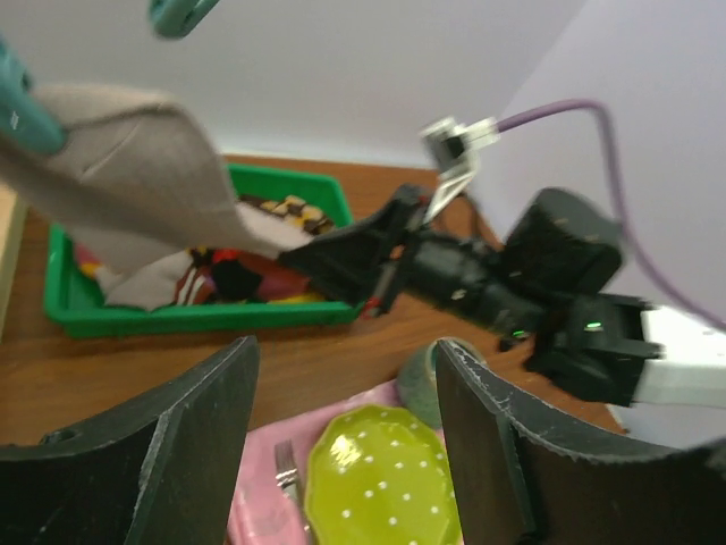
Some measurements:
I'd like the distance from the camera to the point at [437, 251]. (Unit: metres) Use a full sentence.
The camera sees the point at [437, 251] at a depth of 0.328 metres.

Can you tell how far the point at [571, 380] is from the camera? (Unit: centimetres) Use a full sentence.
The camera is separated from the point at [571, 380] by 32.1 centimetres.

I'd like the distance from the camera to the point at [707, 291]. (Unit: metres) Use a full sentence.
In this image, the depth of the point at [707, 291] is roughly 0.688 metres.

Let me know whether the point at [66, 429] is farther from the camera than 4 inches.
no

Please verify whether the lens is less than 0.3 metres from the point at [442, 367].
yes

